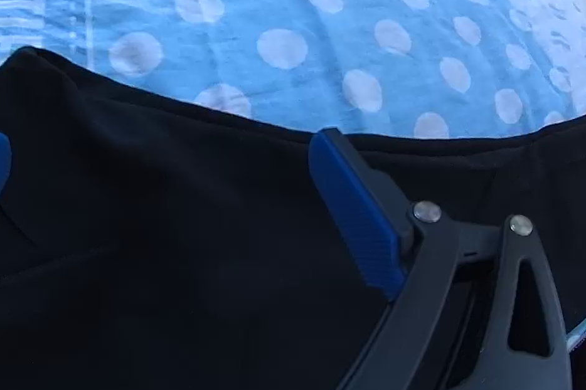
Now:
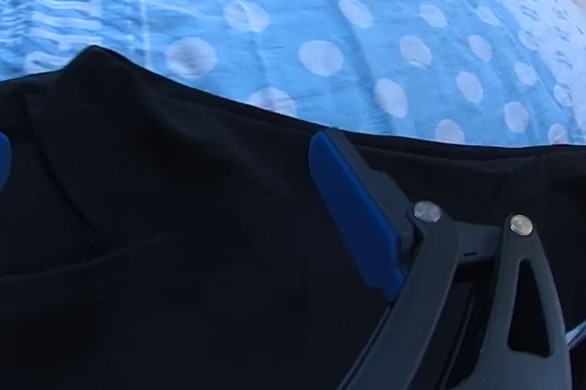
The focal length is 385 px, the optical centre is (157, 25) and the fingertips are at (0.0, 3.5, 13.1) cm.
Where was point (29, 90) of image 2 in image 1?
out of view
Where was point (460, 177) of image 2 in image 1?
[444, 177]
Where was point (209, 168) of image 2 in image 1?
[145, 177]
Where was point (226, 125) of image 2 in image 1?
[166, 128]
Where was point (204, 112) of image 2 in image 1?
[143, 114]
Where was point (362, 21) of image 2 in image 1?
[330, 6]
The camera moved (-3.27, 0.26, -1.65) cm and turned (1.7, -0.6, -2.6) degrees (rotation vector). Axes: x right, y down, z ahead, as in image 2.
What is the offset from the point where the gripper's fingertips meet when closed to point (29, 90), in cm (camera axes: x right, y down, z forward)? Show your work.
Same point in image 1: out of view, so can't triangulate
Depth: about 19.3 cm
Right of the camera: about -6.7 cm
Down from the camera: about 3.4 cm
Offset = (right, down, depth) - fingertips = (-6.7, 3.4, 19.3) - (0.0, 3.5, 13.1) = (-6.7, -0.1, 6.2) cm
Would closing now pinch that exact spot? no
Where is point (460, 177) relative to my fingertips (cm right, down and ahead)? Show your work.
Same point in image 1: (444, 177)
Lens distortion: too large to triangulate
Depth: about 17.5 cm
Right of the camera: about 19.5 cm
Down from the camera: about 9.7 cm
Offset = (right, down, depth) - fingertips = (19.5, 9.7, 17.5) - (0.0, 3.5, 13.1) = (19.5, 6.2, 4.4) cm
Would closing now pinch that exact spot? no
